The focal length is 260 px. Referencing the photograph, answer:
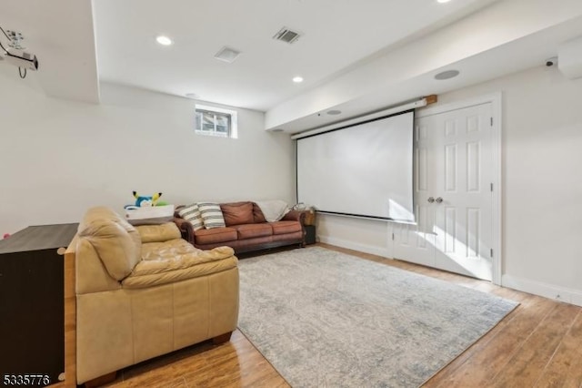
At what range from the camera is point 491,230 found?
3135mm

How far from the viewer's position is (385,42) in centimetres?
295

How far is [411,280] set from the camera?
3.18 m

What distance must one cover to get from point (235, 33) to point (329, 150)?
2.91m

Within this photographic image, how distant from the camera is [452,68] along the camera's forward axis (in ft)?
9.14

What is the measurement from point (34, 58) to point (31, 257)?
182 centimetres

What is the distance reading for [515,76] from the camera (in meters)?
2.94

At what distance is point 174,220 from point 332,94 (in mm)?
3110

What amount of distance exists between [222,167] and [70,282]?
12.3 ft

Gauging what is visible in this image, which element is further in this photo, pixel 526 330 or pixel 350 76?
pixel 350 76

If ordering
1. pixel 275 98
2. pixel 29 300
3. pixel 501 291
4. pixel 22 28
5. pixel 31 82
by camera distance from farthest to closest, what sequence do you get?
pixel 275 98 > pixel 31 82 > pixel 501 291 > pixel 22 28 > pixel 29 300

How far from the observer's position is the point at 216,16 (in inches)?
98.0

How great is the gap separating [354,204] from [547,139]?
264 cm

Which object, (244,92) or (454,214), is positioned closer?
(454,214)

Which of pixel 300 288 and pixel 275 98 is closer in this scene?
pixel 300 288

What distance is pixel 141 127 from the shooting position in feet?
14.0

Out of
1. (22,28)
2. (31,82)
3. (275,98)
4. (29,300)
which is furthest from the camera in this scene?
(275,98)

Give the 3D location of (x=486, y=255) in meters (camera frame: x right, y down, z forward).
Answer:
(2.36, 0.74, 3.19)

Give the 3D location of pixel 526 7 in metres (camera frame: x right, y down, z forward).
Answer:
(1.93, -1.53, 2.16)

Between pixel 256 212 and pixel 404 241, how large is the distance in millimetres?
2657

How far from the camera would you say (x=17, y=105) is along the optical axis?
343 centimetres

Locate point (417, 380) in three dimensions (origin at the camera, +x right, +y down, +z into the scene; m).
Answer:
(0.75, 1.11, 1.56)

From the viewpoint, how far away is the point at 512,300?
2.66m
